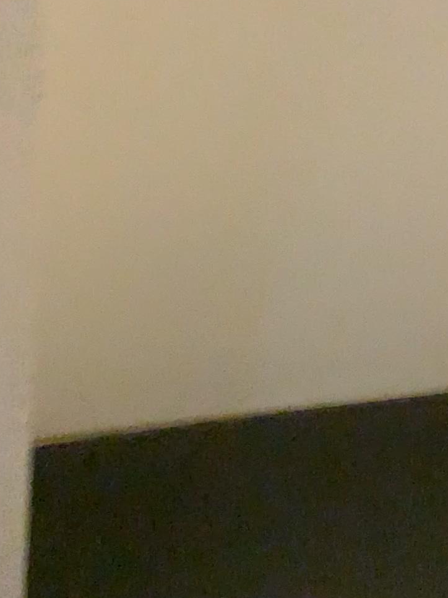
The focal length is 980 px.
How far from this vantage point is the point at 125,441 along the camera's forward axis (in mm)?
1574

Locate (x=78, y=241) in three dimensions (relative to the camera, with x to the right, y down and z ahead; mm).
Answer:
(-183, -72, 1269)

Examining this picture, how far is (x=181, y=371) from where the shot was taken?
5.04 ft

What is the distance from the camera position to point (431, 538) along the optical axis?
60.4 inches

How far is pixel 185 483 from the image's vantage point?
154cm

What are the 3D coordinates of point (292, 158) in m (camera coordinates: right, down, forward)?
(0.09, -0.18, 1.28)

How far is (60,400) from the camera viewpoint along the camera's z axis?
1483mm

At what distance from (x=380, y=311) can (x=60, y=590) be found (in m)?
0.64

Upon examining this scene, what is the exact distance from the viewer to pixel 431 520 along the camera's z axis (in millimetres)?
1562

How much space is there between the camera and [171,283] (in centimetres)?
139

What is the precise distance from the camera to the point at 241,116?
3.98ft

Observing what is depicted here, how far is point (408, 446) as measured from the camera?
1.67 m

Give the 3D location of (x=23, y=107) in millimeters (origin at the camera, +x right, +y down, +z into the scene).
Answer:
(-135, -129, 681)
